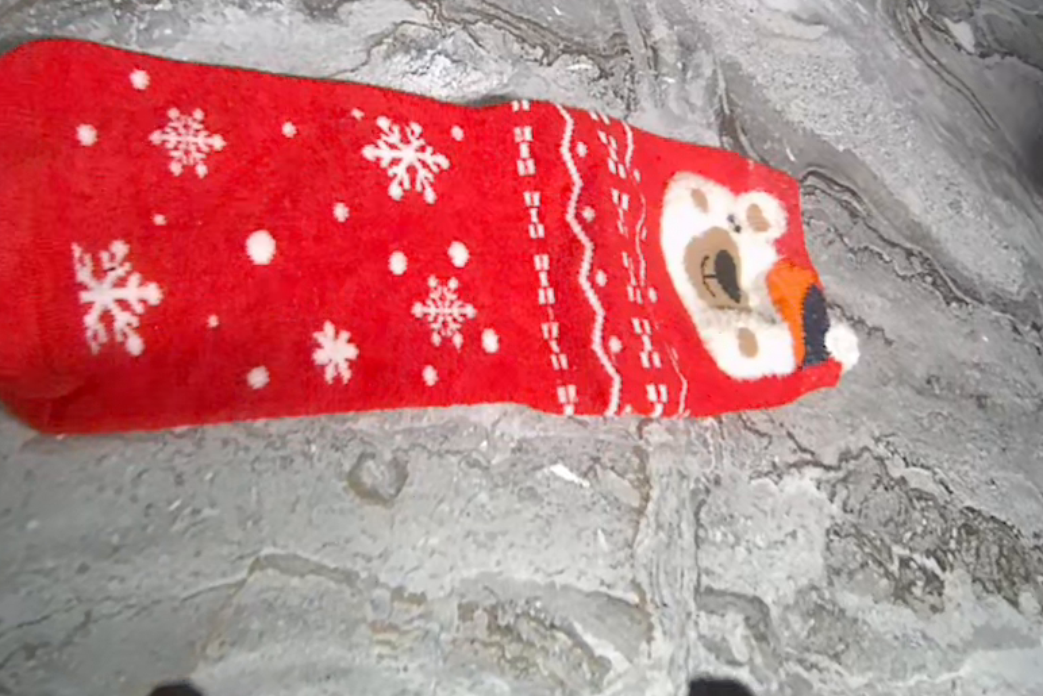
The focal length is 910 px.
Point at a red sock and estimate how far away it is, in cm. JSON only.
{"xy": [235, 243], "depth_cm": 20.5}
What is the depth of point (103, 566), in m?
0.170
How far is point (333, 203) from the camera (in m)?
0.222
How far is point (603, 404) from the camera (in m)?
0.238
